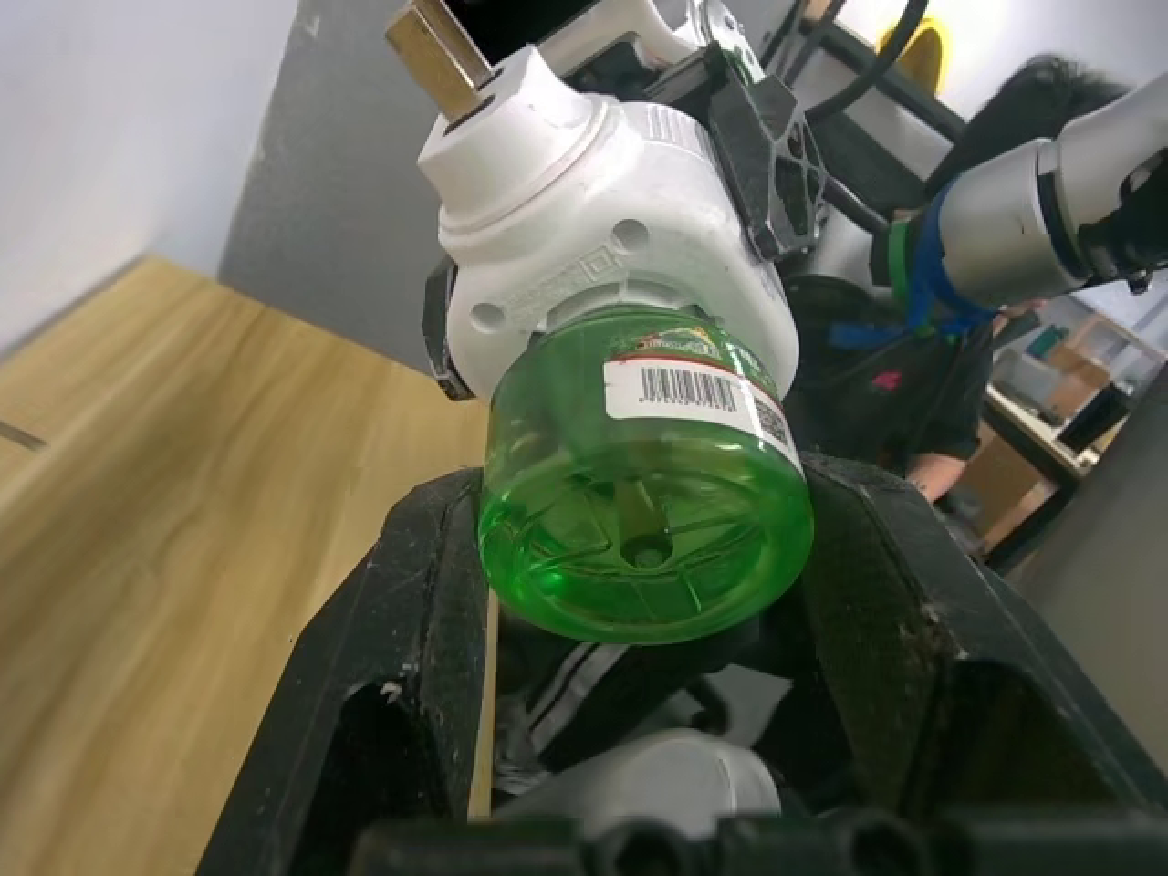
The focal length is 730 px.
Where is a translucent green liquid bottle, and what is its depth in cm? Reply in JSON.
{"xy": [646, 519], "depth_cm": 9.1}
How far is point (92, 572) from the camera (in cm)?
33.1
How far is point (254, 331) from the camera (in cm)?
53.3
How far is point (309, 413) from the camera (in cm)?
49.6
